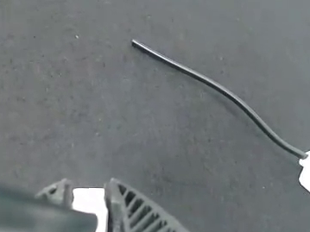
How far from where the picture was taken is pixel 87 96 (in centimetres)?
22.9

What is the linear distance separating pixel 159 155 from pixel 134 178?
2.1cm

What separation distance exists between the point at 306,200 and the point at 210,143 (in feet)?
0.217

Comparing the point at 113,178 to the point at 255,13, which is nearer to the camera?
the point at 113,178

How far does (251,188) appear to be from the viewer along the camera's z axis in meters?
0.236

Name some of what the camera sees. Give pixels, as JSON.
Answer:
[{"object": "thin black cord", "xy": [221, 89]}]

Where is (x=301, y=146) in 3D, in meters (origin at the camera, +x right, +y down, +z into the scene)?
(0.092, 0.019, 0.257)

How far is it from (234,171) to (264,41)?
100 mm

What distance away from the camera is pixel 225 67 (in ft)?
0.865

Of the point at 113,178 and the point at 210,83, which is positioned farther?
the point at 210,83

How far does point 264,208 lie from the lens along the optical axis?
0.233m

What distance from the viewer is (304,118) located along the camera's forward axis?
26.6 cm

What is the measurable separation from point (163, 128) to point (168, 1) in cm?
9.2

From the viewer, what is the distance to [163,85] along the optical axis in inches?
9.67

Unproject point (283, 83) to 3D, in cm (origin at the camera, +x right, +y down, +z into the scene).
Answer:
(8.5, -2.1, 27.2)

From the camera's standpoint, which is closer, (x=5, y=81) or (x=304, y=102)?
(x=5, y=81)

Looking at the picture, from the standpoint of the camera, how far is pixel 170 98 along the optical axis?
24.4cm

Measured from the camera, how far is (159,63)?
25.1cm
